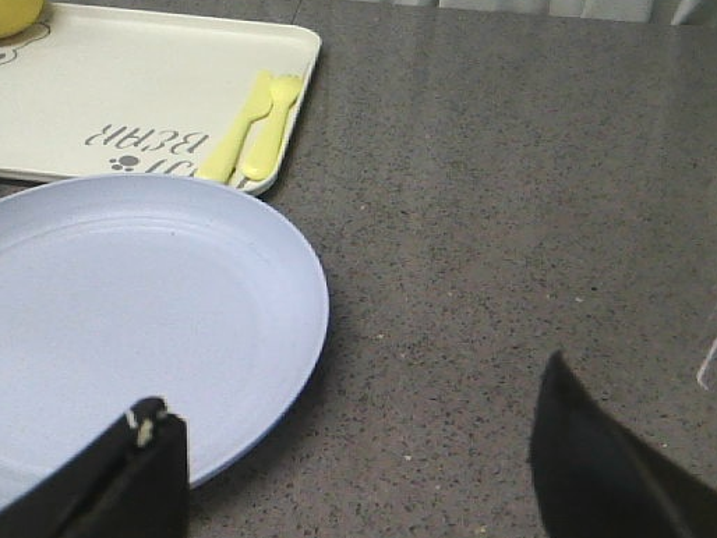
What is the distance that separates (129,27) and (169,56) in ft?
0.24

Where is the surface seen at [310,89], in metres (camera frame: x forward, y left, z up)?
(0.569, 0.040, 0.150)

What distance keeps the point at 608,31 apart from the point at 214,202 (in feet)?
1.54

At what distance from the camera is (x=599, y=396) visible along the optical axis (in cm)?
34.8

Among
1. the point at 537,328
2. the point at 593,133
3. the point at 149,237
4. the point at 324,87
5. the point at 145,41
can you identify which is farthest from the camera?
the point at 145,41

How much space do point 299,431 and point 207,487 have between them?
48 millimetres

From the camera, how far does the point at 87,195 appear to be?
1.341 ft

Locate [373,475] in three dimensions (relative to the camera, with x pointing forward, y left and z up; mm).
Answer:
(309, -6, -92)

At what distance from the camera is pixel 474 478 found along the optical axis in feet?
1.02

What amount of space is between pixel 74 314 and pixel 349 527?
189 mm

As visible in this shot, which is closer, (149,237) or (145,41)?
(149,237)

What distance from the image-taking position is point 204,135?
504mm

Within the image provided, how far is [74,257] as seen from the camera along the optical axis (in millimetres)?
396

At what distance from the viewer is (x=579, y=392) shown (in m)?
0.11

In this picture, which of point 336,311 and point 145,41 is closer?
point 336,311

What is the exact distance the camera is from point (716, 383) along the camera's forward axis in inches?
14.10

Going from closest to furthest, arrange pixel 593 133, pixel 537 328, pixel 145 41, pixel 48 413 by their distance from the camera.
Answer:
1. pixel 48 413
2. pixel 537 328
3. pixel 593 133
4. pixel 145 41

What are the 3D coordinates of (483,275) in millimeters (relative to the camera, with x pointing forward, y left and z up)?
(409, -74, -4)

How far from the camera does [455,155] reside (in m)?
0.51

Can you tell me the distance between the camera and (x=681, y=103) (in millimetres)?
578

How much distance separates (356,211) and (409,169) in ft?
0.21

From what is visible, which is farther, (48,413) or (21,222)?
(21,222)

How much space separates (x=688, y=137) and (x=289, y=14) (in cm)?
38.6
